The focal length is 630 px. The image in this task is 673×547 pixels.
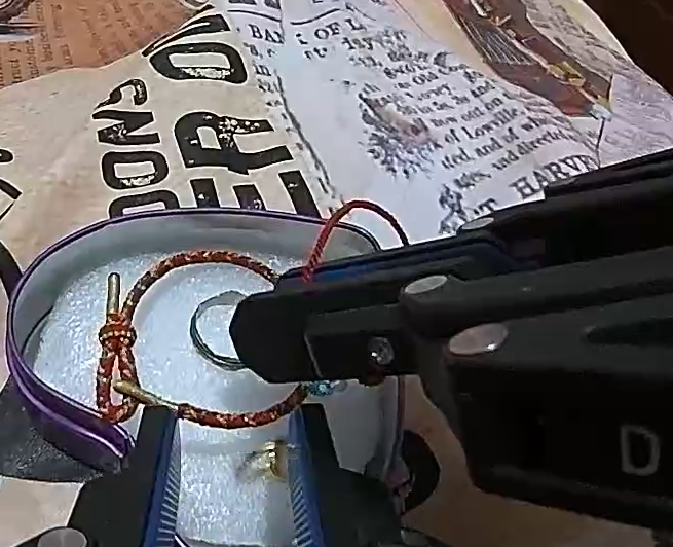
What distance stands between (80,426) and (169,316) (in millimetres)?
38

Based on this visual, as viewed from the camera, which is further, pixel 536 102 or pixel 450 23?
pixel 450 23

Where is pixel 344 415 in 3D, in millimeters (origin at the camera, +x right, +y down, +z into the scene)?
(2, 34, 148)

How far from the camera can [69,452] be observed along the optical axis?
0.147m

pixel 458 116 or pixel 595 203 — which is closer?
pixel 595 203

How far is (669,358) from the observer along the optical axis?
5.3cm

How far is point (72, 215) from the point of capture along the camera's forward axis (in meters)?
0.184

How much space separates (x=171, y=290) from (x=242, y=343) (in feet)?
0.134

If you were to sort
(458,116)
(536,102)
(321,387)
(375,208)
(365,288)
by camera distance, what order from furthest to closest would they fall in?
(536,102) → (458,116) → (375,208) → (321,387) → (365,288)

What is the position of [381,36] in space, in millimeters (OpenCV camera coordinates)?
(25, -116, 298)

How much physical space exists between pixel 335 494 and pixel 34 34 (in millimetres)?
367

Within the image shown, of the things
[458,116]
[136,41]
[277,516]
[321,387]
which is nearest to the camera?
[277,516]

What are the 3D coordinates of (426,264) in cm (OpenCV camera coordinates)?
(1.6, -0.2, 11.0)

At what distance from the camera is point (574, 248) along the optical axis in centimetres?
11.5

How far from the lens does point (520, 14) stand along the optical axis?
18.78 inches

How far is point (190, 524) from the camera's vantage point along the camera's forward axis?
0.411 feet

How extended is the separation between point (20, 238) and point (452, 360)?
0.148m

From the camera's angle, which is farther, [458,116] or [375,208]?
[458,116]

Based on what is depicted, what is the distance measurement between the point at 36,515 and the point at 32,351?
0.142 ft

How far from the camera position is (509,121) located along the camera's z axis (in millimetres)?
256

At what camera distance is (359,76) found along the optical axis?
27.7cm

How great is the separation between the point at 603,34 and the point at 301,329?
520mm

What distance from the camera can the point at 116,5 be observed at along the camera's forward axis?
0.390m
